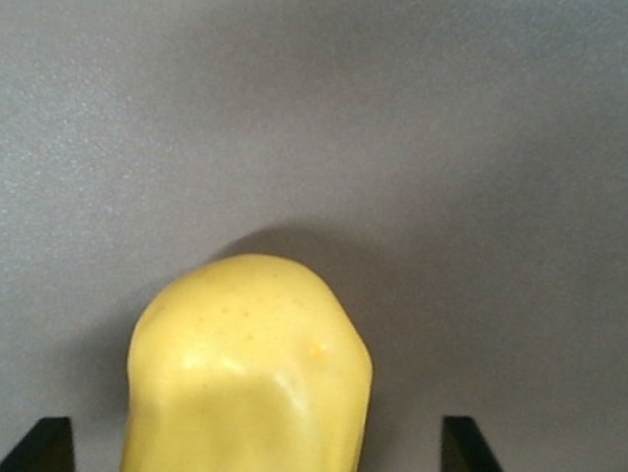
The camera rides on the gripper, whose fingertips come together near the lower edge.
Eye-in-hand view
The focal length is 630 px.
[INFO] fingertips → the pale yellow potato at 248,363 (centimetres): 4.7
